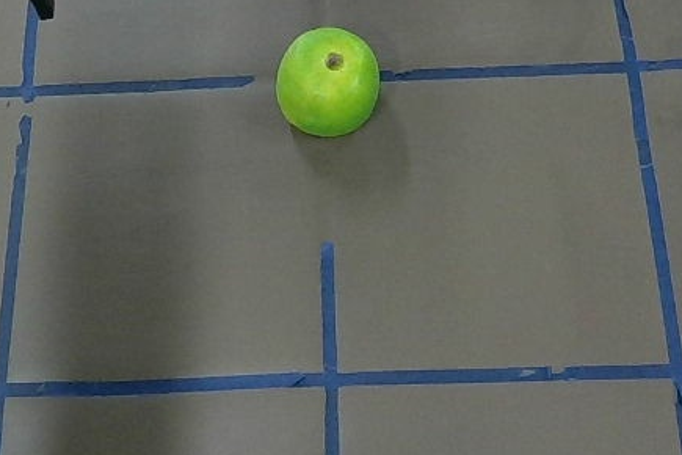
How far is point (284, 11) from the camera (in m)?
0.912
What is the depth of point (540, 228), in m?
0.827
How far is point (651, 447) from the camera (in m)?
0.754
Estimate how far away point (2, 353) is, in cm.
80.7
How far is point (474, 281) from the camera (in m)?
0.809
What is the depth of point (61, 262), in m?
0.831
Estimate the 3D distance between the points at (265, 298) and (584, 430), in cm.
24.3
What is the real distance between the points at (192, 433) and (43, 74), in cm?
31.7
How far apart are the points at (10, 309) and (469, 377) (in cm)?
34.4
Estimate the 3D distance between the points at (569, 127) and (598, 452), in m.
0.245
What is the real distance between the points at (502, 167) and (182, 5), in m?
0.295
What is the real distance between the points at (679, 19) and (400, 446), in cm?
40.9
